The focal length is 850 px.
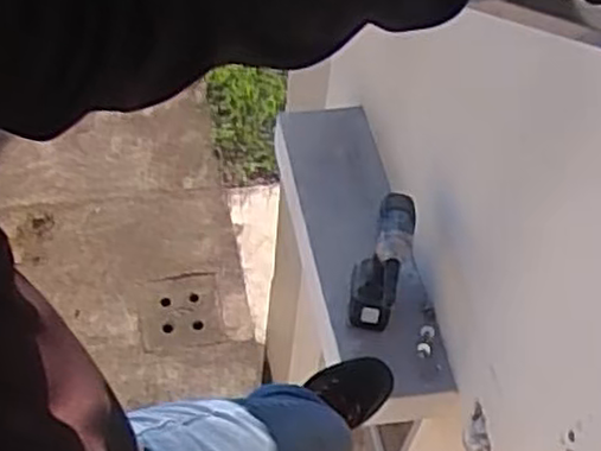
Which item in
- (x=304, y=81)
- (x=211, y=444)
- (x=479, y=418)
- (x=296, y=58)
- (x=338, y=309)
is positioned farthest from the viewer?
(x=304, y=81)

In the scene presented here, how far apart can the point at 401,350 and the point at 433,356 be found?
5.9 cm

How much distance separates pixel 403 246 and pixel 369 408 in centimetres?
28.7

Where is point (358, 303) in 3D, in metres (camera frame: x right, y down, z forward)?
(0.104, 0.139, 1.514)

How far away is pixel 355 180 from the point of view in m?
1.76

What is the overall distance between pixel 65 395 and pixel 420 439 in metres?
1.98

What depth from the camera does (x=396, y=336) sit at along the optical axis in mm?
1537

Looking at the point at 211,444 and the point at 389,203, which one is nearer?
the point at 211,444

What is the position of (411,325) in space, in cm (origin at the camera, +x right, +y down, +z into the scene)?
(20.4, 18.4, 155.3)

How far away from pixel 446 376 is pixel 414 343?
8.2cm

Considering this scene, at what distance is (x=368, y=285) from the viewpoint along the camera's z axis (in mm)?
1499

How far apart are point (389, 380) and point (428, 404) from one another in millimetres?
114

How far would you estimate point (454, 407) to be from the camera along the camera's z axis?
1.49 metres

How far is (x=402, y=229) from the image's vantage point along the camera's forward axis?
4.509ft

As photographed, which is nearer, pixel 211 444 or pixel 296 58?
pixel 296 58

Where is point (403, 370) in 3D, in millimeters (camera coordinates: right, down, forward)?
(185, 261, 1520)

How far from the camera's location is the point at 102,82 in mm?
241

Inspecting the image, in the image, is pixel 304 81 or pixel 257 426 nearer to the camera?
pixel 257 426

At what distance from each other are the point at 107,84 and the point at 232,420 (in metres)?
0.56

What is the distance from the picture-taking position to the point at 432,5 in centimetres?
28.4

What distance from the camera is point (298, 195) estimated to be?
1.79 meters

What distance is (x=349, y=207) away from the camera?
68.91 inches

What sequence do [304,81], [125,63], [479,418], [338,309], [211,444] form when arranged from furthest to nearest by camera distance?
1. [304,81]
2. [338,309]
3. [479,418]
4. [211,444]
5. [125,63]
